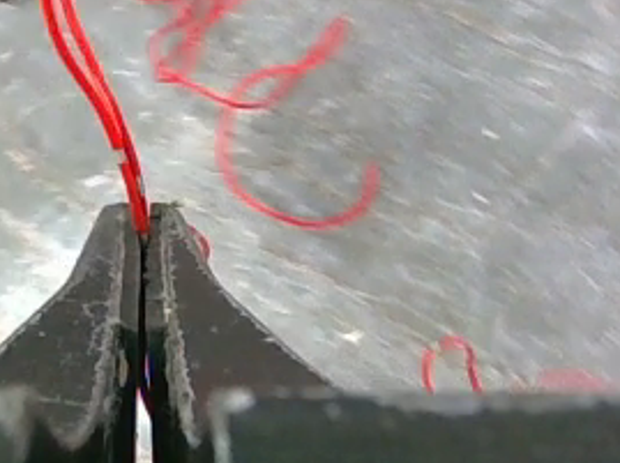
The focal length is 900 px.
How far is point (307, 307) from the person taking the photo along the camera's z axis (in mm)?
370

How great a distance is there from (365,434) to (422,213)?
1.100 ft

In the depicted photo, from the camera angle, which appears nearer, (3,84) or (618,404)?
(618,404)

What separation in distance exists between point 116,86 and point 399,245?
0.140 m

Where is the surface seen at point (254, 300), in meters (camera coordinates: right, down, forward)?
(-0.023, 0.027, 0.373)

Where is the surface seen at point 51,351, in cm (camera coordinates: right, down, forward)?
(-2.5, 1.2, 8.7)

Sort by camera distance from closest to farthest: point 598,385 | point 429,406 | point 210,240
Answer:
point 429,406 → point 598,385 → point 210,240

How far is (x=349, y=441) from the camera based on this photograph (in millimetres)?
38

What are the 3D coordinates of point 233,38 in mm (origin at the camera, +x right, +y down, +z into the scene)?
(-33, -84, 388)

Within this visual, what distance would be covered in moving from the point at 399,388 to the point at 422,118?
10.6cm

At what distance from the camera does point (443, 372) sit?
361 mm

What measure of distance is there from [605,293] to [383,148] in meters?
0.097

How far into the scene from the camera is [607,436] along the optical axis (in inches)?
1.42

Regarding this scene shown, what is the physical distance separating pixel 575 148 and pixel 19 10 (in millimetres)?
249

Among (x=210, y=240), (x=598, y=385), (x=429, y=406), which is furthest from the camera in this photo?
(x=210, y=240)

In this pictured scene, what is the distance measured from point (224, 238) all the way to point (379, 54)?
10.0 cm

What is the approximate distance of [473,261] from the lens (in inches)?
14.36

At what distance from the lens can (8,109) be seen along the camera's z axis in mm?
396

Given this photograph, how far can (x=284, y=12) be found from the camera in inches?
15.22

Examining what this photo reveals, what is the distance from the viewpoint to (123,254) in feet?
0.398

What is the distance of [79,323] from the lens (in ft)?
0.311

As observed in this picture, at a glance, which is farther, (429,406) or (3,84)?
(3,84)

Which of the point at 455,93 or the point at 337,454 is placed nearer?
the point at 337,454
